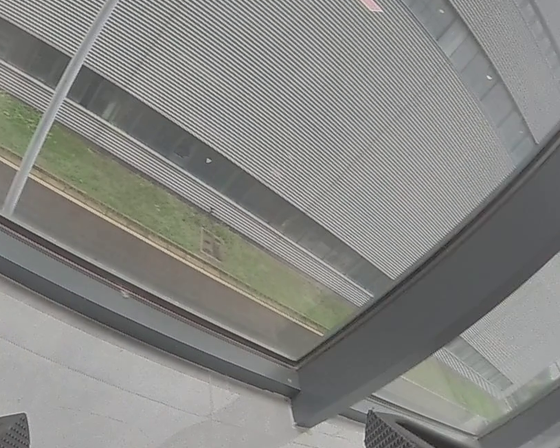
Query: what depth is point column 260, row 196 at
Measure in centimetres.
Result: 65.7 cm
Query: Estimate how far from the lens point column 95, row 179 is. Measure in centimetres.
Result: 56.7 cm
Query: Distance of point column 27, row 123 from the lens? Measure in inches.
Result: 19.0 in
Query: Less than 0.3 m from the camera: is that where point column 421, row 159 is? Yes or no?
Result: No
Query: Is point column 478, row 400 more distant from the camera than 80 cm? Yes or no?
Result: Yes
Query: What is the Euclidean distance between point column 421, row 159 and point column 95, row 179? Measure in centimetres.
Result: 60.7 cm
